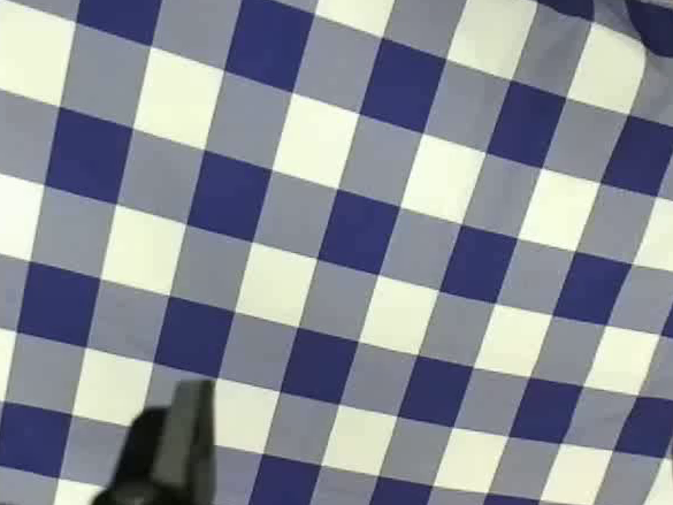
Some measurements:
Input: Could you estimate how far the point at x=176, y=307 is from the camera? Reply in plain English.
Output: 19.0 in from the camera.
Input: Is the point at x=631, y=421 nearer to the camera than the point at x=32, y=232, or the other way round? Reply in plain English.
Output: That's the point at x=32, y=232.
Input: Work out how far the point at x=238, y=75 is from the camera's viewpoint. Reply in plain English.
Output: Depth: 17.9 in.
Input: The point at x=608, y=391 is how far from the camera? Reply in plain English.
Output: Depth: 22.2 in.
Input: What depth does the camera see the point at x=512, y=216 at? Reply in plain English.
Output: It's 20.2 in away.
